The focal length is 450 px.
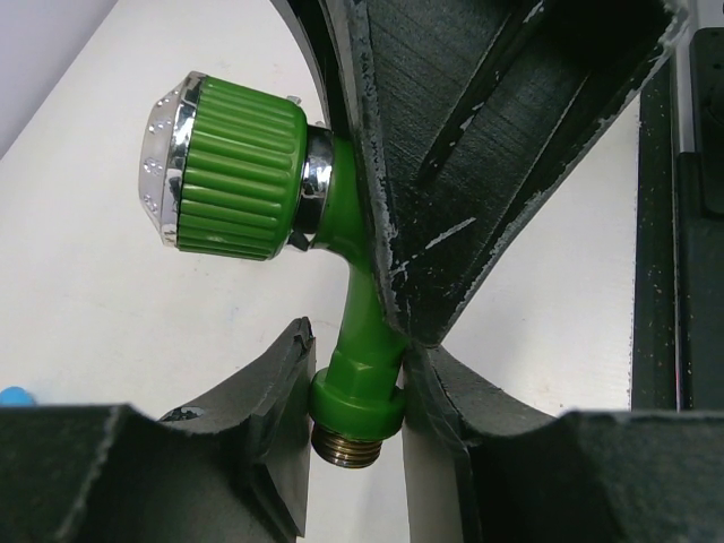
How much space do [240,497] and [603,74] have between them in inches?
3.95

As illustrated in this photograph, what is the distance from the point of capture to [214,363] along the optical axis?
1.173ft

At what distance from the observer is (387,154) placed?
89 millimetres

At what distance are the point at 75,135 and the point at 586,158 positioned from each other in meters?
0.57

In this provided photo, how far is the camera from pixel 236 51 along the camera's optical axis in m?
0.54

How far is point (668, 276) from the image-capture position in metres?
0.32

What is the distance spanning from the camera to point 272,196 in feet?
0.28

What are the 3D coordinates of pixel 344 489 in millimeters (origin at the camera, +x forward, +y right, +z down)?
(296, -14, 141)

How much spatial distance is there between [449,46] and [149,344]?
1.207 ft

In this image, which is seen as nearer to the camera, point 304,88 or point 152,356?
point 152,356

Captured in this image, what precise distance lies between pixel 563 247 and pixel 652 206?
0.254ft

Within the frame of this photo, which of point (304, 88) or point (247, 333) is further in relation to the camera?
point (304, 88)

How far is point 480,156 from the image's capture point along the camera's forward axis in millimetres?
92

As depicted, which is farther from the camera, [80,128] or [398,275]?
[80,128]

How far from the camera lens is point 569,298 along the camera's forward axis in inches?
12.71

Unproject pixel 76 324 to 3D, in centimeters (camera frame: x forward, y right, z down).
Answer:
(40.4, -26.5, 4.2)

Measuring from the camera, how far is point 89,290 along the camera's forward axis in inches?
16.49

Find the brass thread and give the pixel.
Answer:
(351,449)
